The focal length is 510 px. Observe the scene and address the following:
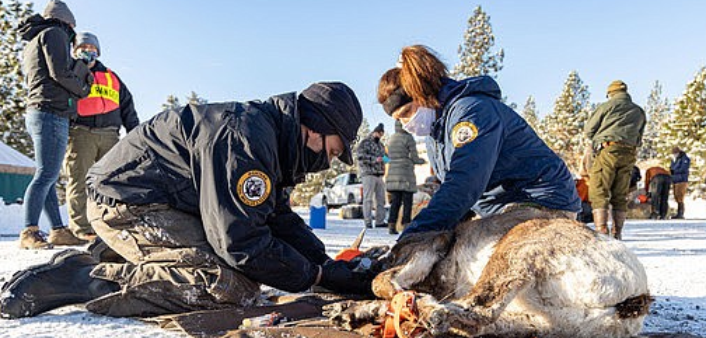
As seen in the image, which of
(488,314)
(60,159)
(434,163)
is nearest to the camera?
(488,314)

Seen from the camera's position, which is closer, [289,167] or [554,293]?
[554,293]

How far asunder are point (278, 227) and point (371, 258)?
73 centimetres

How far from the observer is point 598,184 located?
714cm

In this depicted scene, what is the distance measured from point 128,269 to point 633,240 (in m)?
8.54

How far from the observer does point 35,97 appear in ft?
16.8

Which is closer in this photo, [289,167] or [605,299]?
[605,299]

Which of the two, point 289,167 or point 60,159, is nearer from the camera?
point 289,167

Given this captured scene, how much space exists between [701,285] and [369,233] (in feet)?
19.7

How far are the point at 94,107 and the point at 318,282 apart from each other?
402 cm

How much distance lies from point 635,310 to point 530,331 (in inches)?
19.1

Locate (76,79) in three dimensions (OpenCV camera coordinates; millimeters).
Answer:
(-2777, -901, 5177)

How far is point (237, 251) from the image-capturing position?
8.45 ft

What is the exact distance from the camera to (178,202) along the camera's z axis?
281 cm

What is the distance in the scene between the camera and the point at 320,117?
2879 mm

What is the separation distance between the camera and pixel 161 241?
2821 millimetres

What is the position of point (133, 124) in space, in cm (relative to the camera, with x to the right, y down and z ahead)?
(-267, -55, 627)

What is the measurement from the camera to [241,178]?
249 cm

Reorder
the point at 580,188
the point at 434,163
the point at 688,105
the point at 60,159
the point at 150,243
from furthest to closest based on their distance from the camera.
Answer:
the point at 688,105, the point at 580,188, the point at 60,159, the point at 434,163, the point at 150,243

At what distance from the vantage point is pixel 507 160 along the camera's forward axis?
3.25 metres

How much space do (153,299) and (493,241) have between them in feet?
5.92

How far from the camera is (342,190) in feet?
98.1

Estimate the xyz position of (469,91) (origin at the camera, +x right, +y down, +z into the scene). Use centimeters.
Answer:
(76, -50, 328)
